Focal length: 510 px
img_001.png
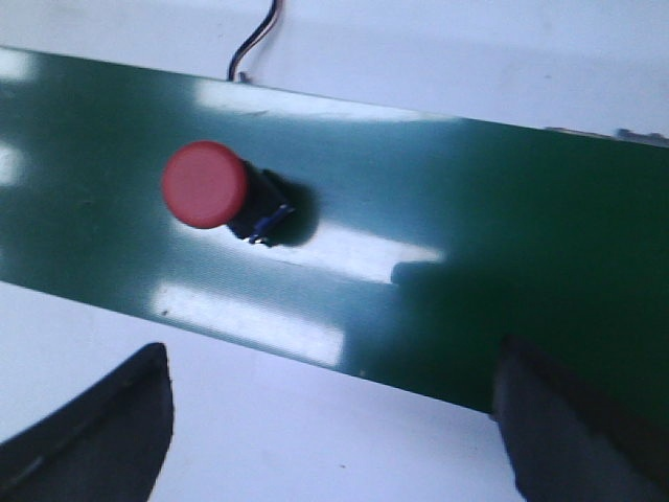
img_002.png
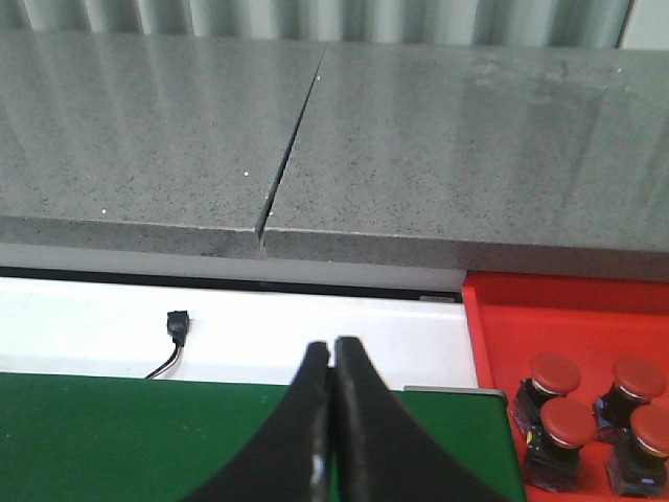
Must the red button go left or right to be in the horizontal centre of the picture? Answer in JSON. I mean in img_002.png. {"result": "left"}
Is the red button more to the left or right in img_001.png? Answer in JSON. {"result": "left"}
